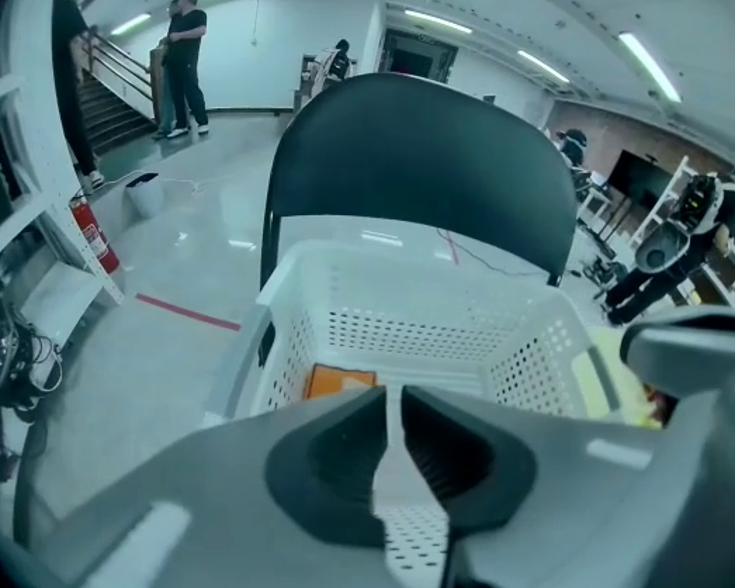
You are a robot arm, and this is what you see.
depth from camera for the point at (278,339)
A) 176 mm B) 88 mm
A
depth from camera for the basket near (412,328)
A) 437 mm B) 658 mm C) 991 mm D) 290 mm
D
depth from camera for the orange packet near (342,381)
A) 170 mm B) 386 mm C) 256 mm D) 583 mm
C
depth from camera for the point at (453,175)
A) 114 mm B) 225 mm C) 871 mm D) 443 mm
B
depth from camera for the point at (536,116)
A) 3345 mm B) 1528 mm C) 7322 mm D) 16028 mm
A
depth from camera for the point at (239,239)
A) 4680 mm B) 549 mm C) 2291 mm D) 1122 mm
D
